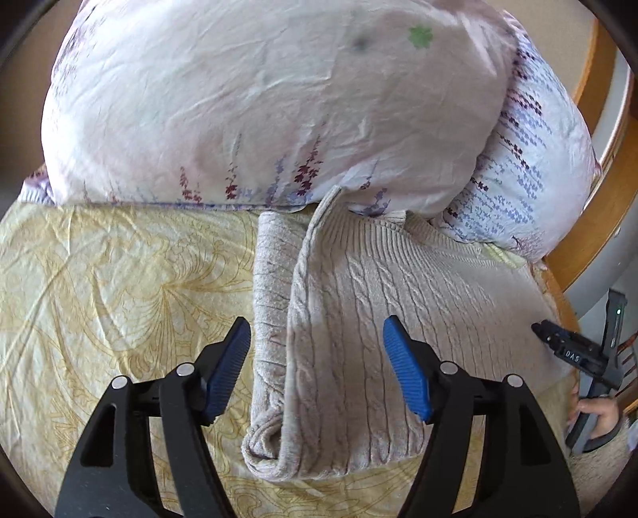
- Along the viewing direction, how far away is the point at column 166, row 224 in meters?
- 0.19 m
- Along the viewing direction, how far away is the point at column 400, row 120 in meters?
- 0.17 m
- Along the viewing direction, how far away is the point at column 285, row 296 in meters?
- 0.17 m
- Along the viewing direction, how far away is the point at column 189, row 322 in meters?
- 0.14 m
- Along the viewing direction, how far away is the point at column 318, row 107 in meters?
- 0.15 m
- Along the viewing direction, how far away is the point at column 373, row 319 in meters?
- 0.17 m
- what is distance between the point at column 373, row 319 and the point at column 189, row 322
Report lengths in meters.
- 0.13 m
